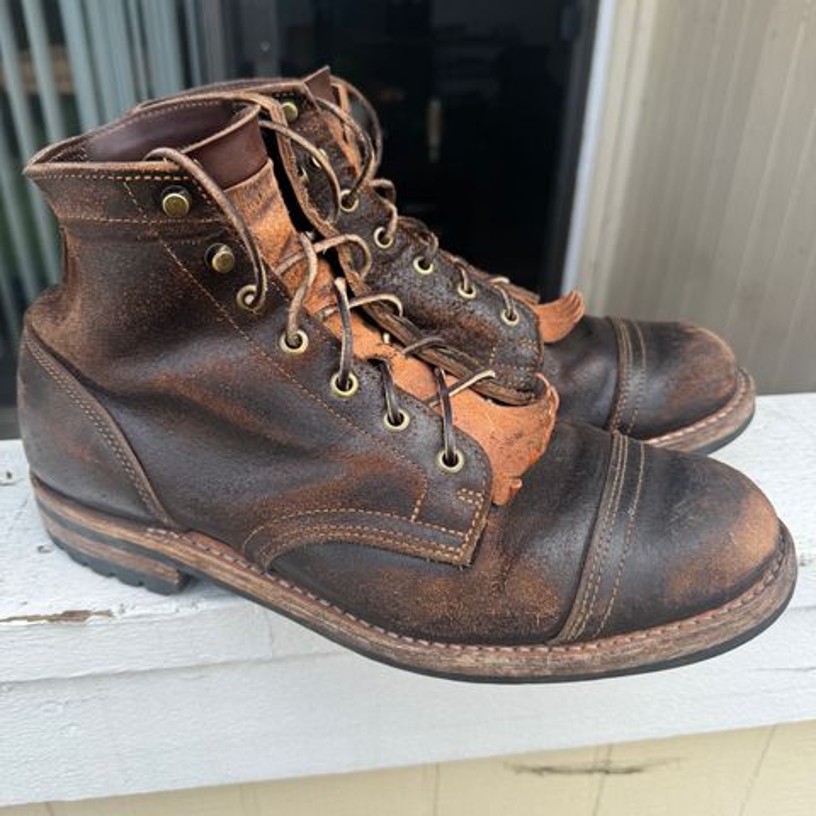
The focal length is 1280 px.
Query: Has the boot shaft near (240, 361) got more than 23 centimeters of space between it and the camera? Reply YES or NO.
Result: YES
Query: Has the boot tongue near (410, 374) got more than 30 centimeters of space between it and the camera? Reply YES or NO.
Result: YES
Query: Has the brown leather boot near (345, 439) got more than 100 centimeters of space between it and the camera? Reply YES or NO.
Result: NO
Query: Has the lug rubber sole near (402, 650) got more than 70 centimeters of space between it and the camera? Reply YES or NO.
Result: NO
